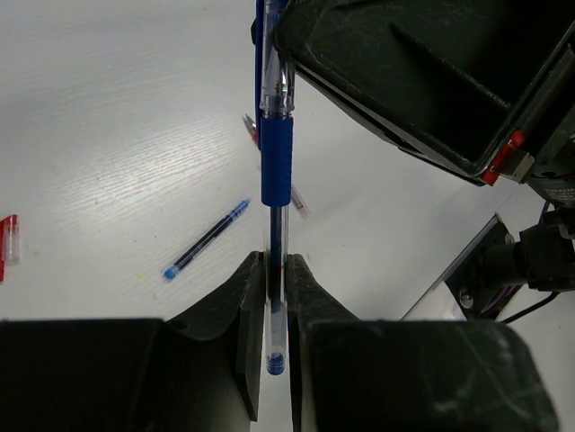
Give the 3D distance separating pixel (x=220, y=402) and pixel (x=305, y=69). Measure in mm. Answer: 86mm
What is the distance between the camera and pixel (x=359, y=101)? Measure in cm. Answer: 10.7cm
